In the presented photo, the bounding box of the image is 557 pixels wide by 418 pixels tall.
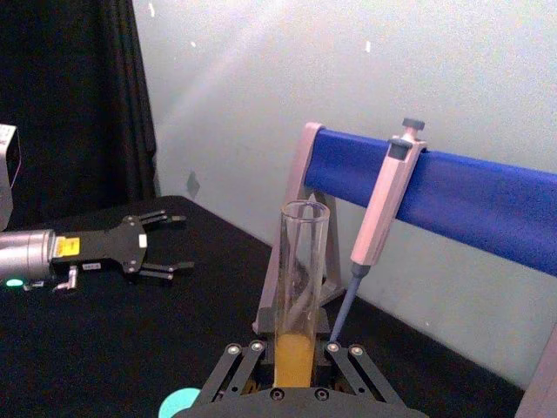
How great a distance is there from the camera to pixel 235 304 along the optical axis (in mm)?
514

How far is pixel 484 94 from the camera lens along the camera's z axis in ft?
1.156

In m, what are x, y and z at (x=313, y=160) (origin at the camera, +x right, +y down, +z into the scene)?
(0.043, -0.056, 0.397)

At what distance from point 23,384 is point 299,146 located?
40.5 centimetres

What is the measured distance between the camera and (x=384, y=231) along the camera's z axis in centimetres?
31.0

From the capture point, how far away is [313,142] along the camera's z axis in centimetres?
39.3

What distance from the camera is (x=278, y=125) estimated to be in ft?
1.948

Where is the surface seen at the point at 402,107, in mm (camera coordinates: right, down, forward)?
(155, -125, 421)

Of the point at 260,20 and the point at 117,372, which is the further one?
the point at 260,20

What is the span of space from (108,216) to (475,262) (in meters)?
0.755

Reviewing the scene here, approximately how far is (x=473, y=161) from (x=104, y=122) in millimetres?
918

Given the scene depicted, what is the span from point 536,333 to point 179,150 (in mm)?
798

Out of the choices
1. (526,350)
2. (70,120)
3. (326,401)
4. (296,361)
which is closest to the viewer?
(326,401)

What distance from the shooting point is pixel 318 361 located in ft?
0.438

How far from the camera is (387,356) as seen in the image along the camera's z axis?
16.92 inches

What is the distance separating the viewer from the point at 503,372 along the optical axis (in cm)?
40.5

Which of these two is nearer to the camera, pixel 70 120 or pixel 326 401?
pixel 326 401

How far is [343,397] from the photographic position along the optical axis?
3.90 inches

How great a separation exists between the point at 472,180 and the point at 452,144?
130 mm

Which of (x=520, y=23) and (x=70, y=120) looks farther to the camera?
(x=70, y=120)

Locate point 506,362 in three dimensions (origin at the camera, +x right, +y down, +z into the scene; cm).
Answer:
(27.1, 18.1, 40.1)

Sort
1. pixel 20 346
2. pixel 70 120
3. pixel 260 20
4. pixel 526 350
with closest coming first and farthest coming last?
pixel 526 350, pixel 20 346, pixel 260 20, pixel 70 120

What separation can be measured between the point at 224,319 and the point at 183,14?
0.632m
